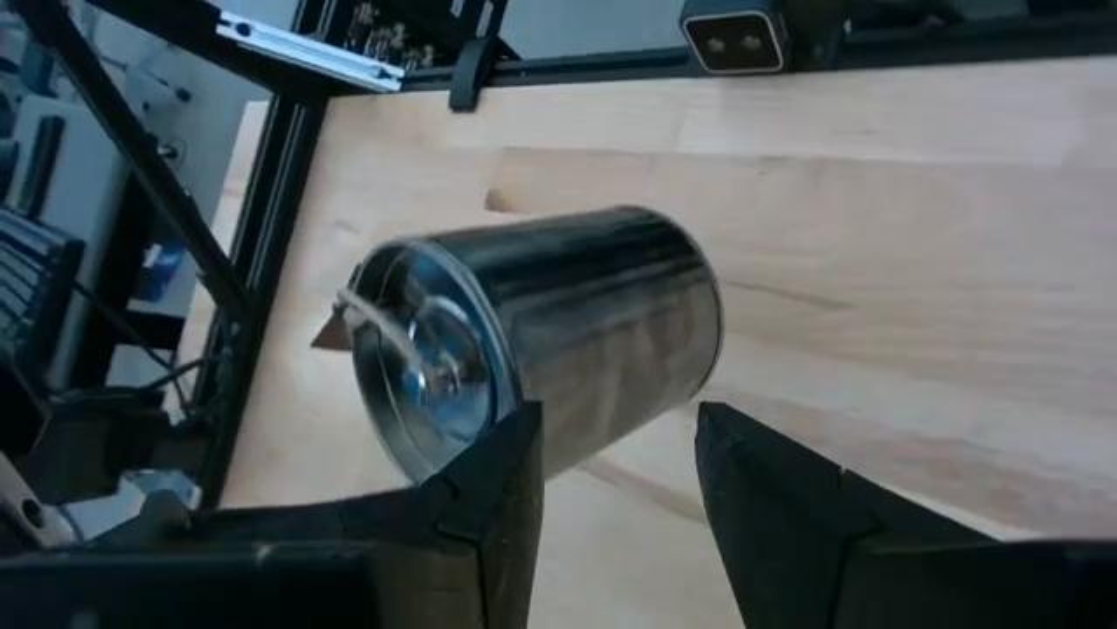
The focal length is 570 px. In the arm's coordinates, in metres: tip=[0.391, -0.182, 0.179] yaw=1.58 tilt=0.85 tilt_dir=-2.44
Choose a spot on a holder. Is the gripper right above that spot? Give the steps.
Holder: at (543, 352)
Spot straight below the gripper: (828, 451)
Error right in the image ≈ -0.023 m
Error up in the image ≈ 0.017 m
Image right, in the arm's axes = (cos(yaw), sin(yaw)) = (cos(1.58), sin(1.58)) = (-0.009, 1.000)
Image up, in the arm's axes = (-sin(yaw), cos(yaw)) = (-1.000, -0.009)
Move = error right * image right + error up * image up = -0.023 * (-0.009, 1.000) + 0.017 * (-1.000, -0.009) = (-0.017, -0.023) m
New position = tip + move = (0.391, -0.182) + (-0.017, -0.023) = (0.374, -0.205) m
Distance to move = sqrt((-0.017)^2 + (-0.023)^2) = 0.029 m
Lined up (within 0.02 m)? 0.029 >= 0.02, so no
